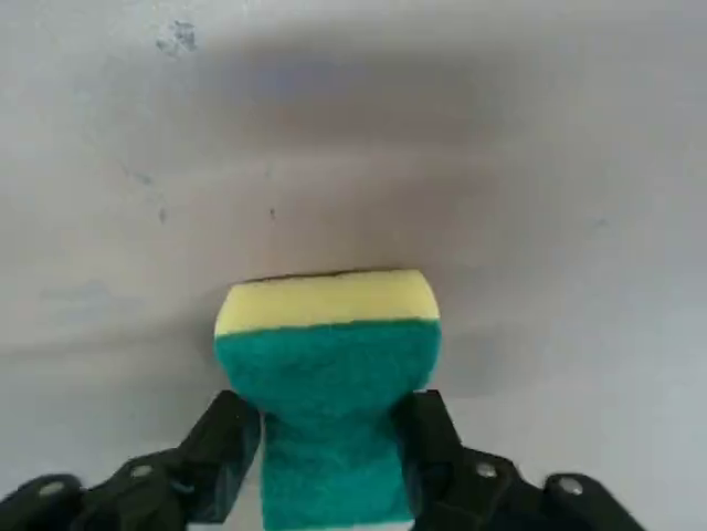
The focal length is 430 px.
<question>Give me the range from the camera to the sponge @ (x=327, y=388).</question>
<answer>133 mm</answer>
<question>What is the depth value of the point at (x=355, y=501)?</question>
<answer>160 mm</answer>
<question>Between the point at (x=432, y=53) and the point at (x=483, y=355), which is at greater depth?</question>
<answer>the point at (x=483, y=355)</answer>
